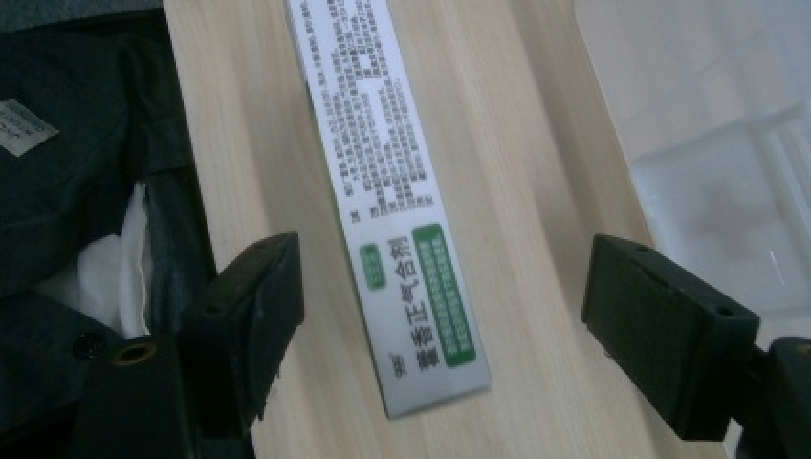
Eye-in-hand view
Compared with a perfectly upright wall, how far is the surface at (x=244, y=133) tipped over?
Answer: Approx. 90°
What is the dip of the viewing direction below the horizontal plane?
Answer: Approx. 79°
